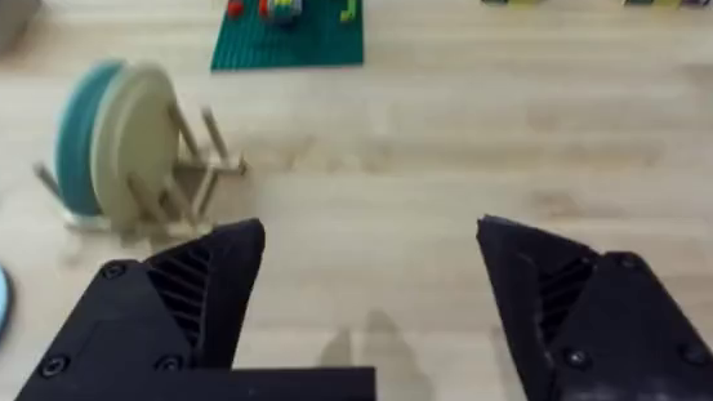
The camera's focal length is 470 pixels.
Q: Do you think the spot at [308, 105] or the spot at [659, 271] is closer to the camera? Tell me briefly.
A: The spot at [659, 271].
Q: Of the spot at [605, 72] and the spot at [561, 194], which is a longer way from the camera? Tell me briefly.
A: Probably the spot at [605, 72].
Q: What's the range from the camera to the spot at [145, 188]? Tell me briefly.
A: Looks like 34.0 cm.
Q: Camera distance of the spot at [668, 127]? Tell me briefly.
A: Close to 41.8 cm.
